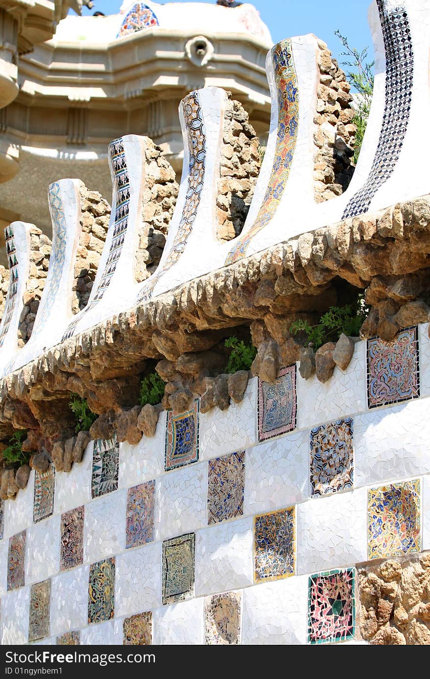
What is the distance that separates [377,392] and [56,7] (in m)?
7.80

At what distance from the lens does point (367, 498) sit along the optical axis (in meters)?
5.20

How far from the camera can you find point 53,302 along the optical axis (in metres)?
7.65

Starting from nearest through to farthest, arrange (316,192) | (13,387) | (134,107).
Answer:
(316,192)
(13,387)
(134,107)

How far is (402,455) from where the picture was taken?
5.11 metres

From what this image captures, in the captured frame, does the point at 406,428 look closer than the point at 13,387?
Yes

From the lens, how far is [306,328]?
570 cm

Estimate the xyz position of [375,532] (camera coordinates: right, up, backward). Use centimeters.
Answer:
(63, -75, -514)

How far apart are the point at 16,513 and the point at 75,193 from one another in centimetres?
191

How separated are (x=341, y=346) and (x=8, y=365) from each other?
2.83 m

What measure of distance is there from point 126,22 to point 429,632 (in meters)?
9.81

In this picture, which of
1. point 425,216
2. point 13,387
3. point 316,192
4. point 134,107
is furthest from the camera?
point 134,107

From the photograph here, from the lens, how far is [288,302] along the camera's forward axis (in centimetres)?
561

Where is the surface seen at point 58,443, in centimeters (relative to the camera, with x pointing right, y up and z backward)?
(-87, -57, -728)

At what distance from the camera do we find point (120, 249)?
709 centimetres

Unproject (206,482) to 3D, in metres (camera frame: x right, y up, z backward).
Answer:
(-0.04, -0.66, -6.07)

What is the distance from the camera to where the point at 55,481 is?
7.33 m

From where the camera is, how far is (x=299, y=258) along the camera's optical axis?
538 cm

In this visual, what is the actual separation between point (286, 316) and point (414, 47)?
1272 mm

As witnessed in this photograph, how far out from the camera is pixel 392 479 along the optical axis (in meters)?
5.13

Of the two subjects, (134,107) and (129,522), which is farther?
(134,107)

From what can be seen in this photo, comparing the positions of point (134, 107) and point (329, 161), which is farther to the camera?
point (134, 107)

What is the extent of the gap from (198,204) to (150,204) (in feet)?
2.14
